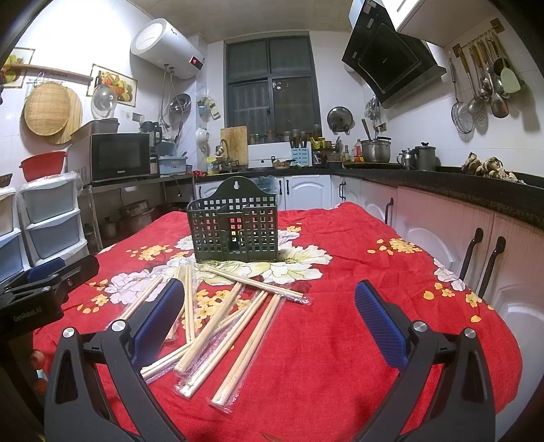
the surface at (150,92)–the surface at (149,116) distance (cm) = 25.8
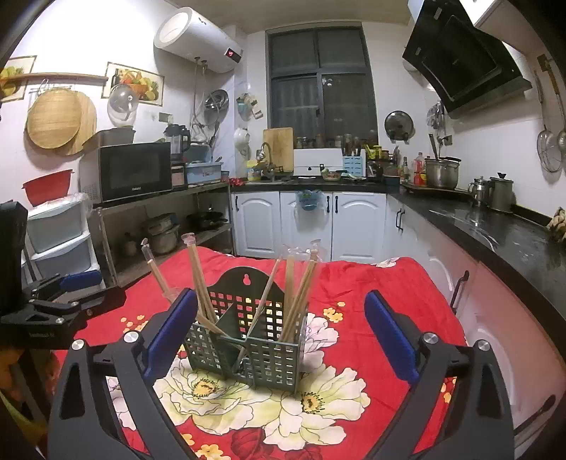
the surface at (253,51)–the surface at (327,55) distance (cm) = 85.3
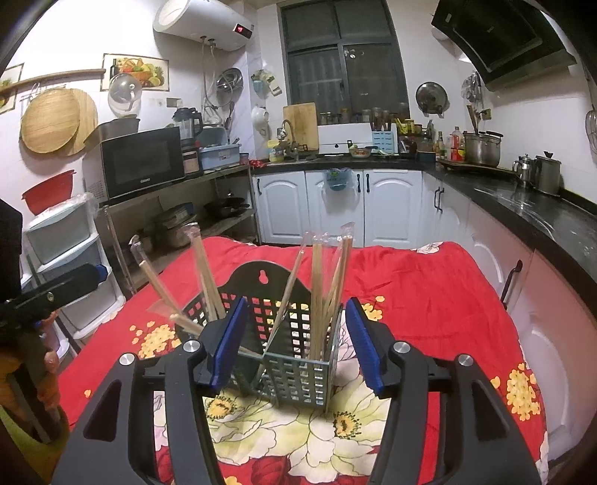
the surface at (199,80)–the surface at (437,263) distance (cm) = 202.6
